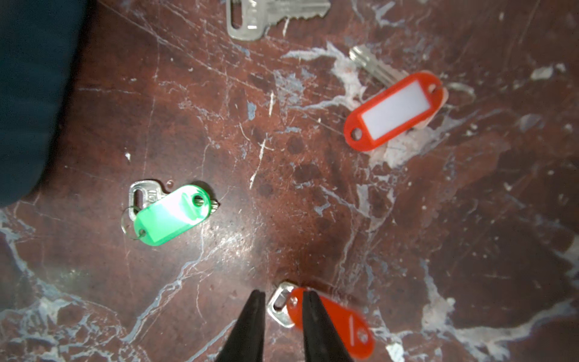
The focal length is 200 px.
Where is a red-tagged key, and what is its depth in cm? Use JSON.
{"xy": [409, 103], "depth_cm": 10.4}
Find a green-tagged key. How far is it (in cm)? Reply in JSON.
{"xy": [172, 215], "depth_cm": 11.7}
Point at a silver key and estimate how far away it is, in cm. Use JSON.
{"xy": [383, 72], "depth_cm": 10.6}
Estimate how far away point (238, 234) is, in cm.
12.1
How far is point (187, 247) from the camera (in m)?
0.124
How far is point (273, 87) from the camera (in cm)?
11.0
